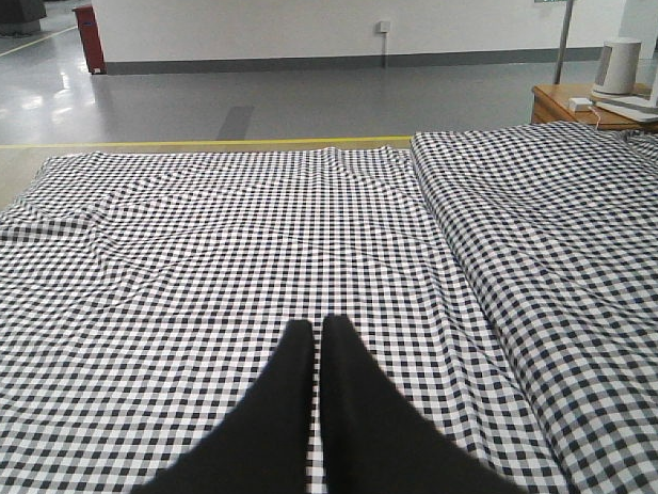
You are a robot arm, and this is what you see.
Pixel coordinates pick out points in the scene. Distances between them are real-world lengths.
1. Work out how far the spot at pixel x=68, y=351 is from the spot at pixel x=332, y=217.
Roughly 0.565 m in a straight line.
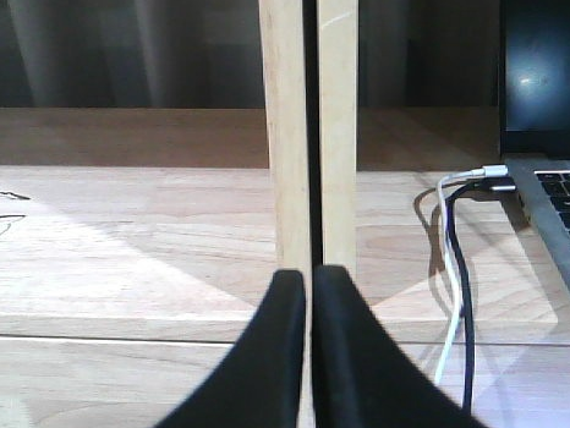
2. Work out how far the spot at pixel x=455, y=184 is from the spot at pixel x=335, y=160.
Roughly 0.191 m in a straight line.
